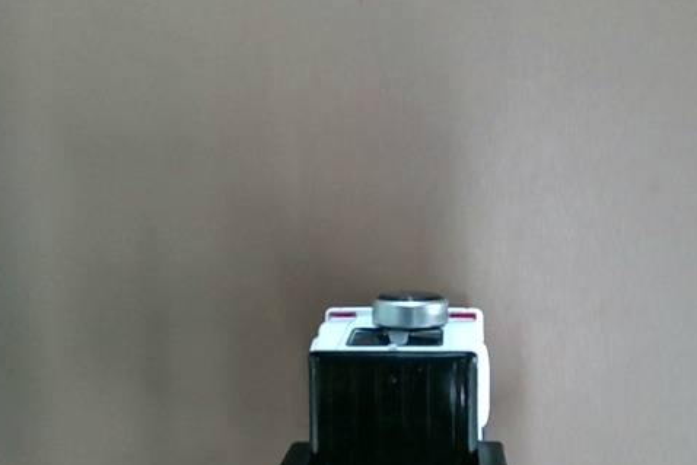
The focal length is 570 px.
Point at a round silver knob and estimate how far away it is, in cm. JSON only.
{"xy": [404, 309], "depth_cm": 14.9}
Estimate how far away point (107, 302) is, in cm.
18.6
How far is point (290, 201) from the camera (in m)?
0.183
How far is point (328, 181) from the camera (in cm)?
18.3
